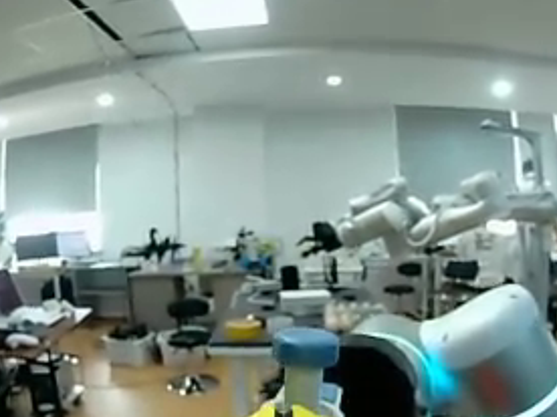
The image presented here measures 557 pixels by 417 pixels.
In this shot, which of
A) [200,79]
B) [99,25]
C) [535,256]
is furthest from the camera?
[200,79]

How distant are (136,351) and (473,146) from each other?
4372 millimetres

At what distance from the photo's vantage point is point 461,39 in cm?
319.4

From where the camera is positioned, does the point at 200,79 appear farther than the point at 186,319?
Yes

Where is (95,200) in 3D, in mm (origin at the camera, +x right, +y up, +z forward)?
(-2255, 137, 4984)

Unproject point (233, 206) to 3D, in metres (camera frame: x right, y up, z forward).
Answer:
(-0.518, 0.025, 4.903)

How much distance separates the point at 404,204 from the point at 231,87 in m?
2.464

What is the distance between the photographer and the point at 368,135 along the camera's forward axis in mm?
4942

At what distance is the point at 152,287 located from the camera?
11.900ft

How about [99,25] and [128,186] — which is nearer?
[99,25]

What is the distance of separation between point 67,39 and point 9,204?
3.271 metres

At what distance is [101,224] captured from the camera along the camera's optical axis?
4.967 meters

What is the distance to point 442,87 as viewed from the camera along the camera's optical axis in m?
4.159

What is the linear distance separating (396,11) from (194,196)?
3.089 m

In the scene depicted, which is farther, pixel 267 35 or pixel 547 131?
pixel 547 131

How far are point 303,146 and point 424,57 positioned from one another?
194.2 centimetres

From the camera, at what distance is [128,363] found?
10.542 feet

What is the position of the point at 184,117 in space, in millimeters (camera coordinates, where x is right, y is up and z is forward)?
(-1118, 1103, 4997)

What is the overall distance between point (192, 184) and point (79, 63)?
202.7 cm

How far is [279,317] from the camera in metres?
1.579

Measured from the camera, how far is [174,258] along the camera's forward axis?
431.6 centimetres

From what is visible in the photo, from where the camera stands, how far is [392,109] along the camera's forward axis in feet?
16.231

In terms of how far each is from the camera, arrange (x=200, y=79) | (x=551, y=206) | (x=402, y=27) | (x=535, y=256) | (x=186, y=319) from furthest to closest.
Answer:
(x=200, y=79) > (x=186, y=319) > (x=402, y=27) > (x=535, y=256) > (x=551, y=206)
